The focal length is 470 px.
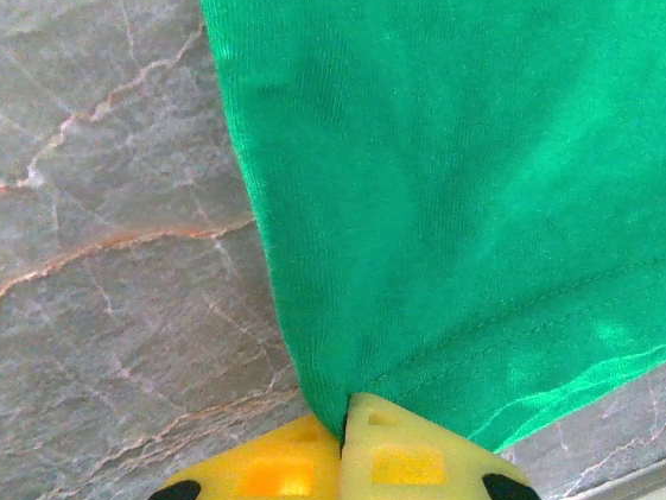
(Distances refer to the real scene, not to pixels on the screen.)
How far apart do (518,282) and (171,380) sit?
7.8cm

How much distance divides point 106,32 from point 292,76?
0.097 feet

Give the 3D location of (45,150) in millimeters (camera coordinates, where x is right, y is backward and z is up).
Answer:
(-46, -75, 16)

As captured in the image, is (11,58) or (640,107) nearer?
(11,58)

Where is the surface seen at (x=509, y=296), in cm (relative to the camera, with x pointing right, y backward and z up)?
(4.0, -10.6, -1.1)

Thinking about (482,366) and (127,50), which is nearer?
(127,50)

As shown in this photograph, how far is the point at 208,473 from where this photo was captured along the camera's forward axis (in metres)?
0.066

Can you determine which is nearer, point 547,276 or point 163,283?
point 163,283

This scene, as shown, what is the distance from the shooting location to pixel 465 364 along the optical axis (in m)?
0.103

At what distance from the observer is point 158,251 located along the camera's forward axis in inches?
3.36

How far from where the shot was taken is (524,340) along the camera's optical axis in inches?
4.23

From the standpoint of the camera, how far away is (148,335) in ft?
0.294

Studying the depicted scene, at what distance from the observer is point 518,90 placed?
3.58 inches

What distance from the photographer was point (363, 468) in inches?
2.62

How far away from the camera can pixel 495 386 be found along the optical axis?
10.5cm

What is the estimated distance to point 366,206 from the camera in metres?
0.087

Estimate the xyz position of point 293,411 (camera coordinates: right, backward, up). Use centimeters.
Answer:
(-0.9, -10.6, -3.7)

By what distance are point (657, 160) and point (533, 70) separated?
0.043 metres

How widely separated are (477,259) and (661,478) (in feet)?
0.440

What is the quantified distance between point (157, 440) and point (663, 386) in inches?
5.94

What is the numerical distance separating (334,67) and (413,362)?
0.200 feet
